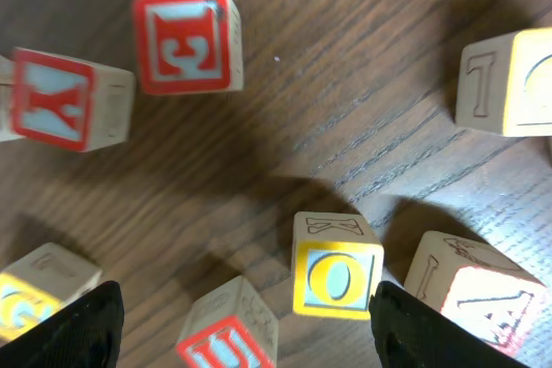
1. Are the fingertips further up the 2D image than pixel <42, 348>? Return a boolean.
True.
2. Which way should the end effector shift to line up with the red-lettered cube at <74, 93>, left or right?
The red-lettered cube at <74, 93>? left.
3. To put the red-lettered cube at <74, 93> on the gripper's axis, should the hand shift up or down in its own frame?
Move the gripper up.
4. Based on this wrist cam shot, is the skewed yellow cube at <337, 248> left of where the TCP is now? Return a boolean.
False
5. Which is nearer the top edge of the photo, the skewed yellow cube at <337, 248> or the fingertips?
The skewed yellow cube at <337, 248> is closer to the top edge than the fingertips.
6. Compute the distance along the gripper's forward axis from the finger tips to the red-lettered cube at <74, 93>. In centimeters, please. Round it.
Estimated 4 cm.
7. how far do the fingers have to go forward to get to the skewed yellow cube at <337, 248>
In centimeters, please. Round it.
The skewed yellow cube at <337, 248>: 2 cm.
